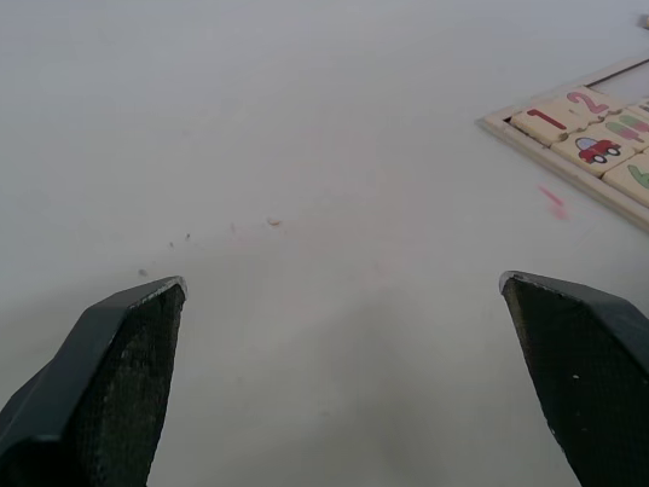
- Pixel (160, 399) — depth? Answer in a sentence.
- The distance from the camera to pixel (160, 399) is 83 mm.
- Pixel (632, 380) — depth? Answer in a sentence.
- The distance from the camera to pixel (632, 380) is 65 mm.
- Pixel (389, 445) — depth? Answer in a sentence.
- The distance from the camera to pixel (389, 445) is 127 mm.
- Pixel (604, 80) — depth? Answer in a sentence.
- The distance from the camera to pixel (604, 80) is 305 mm.
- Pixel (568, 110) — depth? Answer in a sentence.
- The distance from the camera to pixel (568, 110) is 263 mm.
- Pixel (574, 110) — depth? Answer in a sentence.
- The distance from the camera to pixel (574, 110) is 264 mm.
